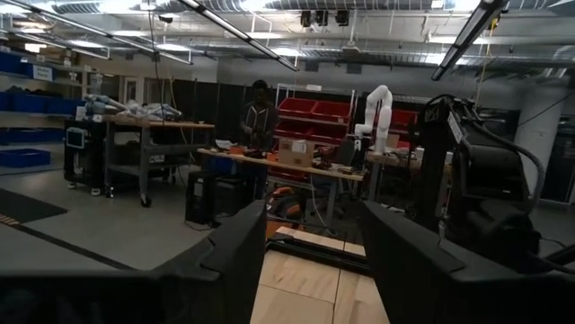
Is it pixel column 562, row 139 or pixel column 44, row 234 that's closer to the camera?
pixel column 44, row 234
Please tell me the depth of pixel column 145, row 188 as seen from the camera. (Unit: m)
3.5
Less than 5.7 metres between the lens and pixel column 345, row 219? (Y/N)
Y
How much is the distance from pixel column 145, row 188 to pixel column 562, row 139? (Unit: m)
6.4
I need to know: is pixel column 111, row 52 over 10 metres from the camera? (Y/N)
N
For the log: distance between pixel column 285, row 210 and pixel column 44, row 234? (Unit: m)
2.0
